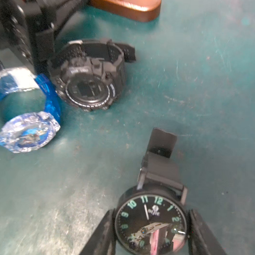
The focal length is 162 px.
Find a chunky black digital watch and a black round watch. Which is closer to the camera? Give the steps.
Chunky black digital watch: at (88, 86), depth ≈ 14.5 cm
Black round watch: at (150, 229), depth ≈ 9.7 cm
Comparison: 9.7 < 14.5
Closer to the camera: black round watch
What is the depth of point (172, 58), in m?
0.204
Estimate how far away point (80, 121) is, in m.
0.175
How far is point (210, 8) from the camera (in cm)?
23.0
